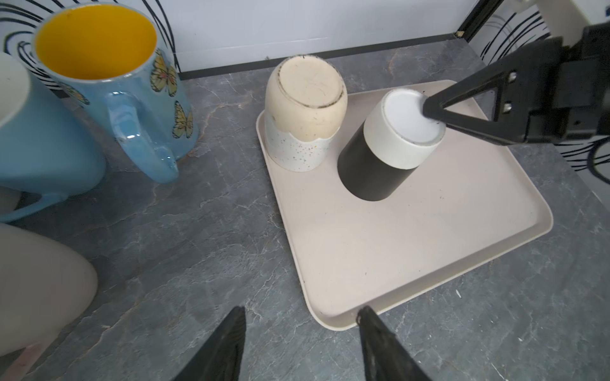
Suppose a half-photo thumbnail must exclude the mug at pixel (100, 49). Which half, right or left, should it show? Right.
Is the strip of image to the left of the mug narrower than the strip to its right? Yes.
